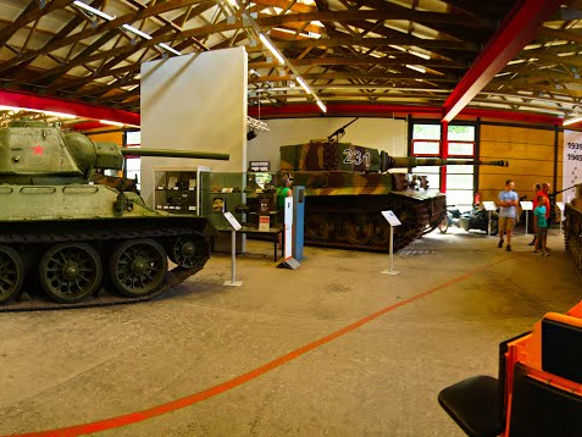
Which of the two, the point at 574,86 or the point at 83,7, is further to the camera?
the point at 574,86

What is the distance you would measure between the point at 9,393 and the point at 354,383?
7.86ft

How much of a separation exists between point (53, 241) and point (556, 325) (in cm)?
579

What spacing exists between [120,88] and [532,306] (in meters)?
14.2

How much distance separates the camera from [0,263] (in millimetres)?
6345

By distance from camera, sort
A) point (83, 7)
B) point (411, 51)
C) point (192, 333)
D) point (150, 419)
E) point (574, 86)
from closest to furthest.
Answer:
point (150, 419) → point (192, 333) → point (83, 7) → point (411, 51) → point (574, 86)

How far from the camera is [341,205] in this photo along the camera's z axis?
42.3ft

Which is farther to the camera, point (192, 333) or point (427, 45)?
point (427, 45)

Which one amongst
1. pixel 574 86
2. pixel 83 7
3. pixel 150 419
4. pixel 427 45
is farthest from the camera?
pixel 574 86

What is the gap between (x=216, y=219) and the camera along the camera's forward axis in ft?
36.9

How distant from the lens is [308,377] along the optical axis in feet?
14.1

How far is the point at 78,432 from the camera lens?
323cm

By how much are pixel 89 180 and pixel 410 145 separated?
51.1 ft

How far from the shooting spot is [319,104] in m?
17.8

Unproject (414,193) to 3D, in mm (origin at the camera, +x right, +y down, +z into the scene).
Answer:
(2651, -547, 13035)

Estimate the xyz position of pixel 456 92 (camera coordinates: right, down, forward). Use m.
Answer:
(4.24, -3.28, 15.57)

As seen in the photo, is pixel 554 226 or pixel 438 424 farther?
pixel 554 226

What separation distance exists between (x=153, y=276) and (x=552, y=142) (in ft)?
68.8

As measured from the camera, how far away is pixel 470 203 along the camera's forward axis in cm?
2281

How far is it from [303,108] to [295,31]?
7697 millimetres

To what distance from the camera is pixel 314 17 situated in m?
10.5

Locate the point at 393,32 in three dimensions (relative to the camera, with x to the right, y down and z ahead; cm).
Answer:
(207, -384, 1224)

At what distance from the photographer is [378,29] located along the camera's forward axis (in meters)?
12.1
